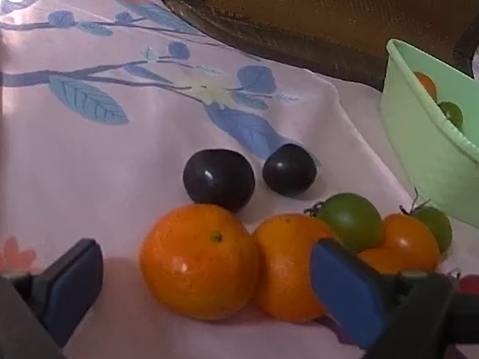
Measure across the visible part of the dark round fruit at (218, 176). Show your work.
True size ≈ 3.0 cm
Edges: (183, 168), (254, 186)
Size in pixels = √((254 − 183)² + (186 − 168)²) = 73 px
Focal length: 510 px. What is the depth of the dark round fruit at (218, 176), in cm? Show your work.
Distance = focal length × true size / size in pixels = 510 × 3.0 / 73 = 21.0 cm
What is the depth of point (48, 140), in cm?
19.9
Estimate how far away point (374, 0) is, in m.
0.472
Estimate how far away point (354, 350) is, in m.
0.178
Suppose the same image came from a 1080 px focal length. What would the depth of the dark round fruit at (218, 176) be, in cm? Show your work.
Distance = focal length × true size / size in pixels = 1080 × 3.0 / 73 = 44.4 cm
